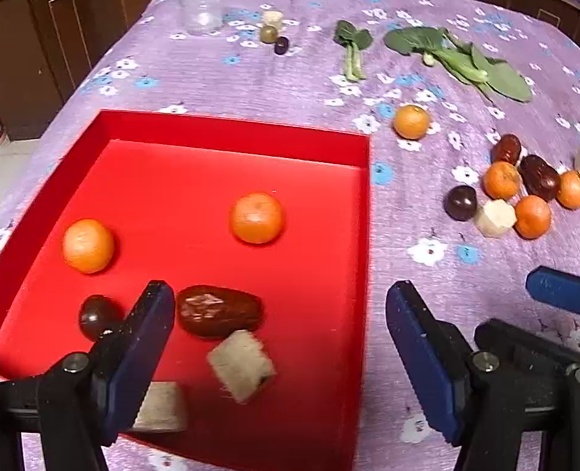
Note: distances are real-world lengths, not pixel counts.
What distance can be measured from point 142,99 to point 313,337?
29.6 centimetres

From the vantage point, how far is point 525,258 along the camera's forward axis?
0.809ft

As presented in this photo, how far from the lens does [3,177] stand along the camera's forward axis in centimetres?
127.6

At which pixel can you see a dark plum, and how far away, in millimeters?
(100, 316), 190 millimeters

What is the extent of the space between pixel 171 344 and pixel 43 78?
1.523 metres

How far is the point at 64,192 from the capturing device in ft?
0.840

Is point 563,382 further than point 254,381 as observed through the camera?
No

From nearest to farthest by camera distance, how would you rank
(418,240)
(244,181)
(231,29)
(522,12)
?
(418,240)
(244,181)
(231,29)
(522,12)

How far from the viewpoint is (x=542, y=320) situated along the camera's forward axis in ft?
0.703

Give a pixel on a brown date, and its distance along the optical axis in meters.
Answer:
[220, 312], 0.193 meters

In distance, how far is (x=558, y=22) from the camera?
1.068m

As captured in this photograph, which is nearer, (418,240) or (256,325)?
(256,325)

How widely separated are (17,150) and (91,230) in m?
1.680

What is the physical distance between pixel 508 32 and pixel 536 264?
0.543 meters

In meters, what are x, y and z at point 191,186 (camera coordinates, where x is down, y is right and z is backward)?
(-0.037, -0.077, -0.279)

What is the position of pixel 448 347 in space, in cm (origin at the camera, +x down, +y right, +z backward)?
(2.8, 3.9, -8.4)

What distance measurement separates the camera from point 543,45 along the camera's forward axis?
0.518m

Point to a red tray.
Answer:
[362, 204]

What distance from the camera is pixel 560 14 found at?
1.036 m

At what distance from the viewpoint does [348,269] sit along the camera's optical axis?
24.1cm
